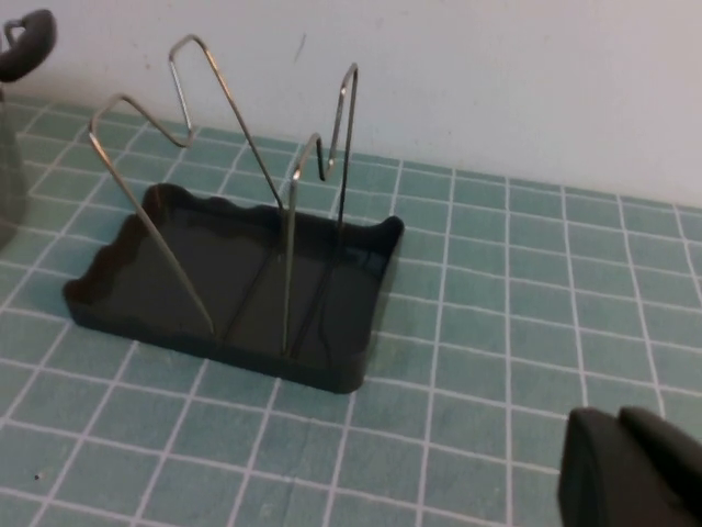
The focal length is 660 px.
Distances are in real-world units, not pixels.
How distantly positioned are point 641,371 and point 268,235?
0.279 meters

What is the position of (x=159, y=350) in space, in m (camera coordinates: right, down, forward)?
(-0.119, 0.046, 0.420)

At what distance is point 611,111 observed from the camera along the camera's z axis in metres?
0.542

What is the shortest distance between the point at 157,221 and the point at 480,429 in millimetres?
286

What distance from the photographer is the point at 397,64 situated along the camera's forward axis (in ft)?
1.806

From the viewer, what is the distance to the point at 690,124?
53.8 centimetres

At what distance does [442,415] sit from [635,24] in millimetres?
327

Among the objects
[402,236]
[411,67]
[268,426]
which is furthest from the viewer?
[411,67]

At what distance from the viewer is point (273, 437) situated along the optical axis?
0.381 meters

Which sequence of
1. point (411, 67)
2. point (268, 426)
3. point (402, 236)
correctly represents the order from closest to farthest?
point (268, 426) < point (402, 236) < point (411, 67)

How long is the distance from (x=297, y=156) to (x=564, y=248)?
0.788 ft

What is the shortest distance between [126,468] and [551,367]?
10.47 inches

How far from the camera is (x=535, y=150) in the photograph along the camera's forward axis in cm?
57.6

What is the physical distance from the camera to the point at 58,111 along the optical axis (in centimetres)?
61.3

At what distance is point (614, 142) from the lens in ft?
1.832

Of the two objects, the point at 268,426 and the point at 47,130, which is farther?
the point at 47,130

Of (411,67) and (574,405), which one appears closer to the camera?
(574,405)

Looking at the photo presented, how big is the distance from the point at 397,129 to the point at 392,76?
0.156 feet

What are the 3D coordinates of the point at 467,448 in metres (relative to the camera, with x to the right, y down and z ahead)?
(0.069, 0.099, 0.386)

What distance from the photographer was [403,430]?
1.284 feet

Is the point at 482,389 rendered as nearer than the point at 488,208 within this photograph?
Yes

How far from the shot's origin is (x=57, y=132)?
588mm

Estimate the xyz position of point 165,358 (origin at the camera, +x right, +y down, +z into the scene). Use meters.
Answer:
(-0.115, 0.050, 0.416)
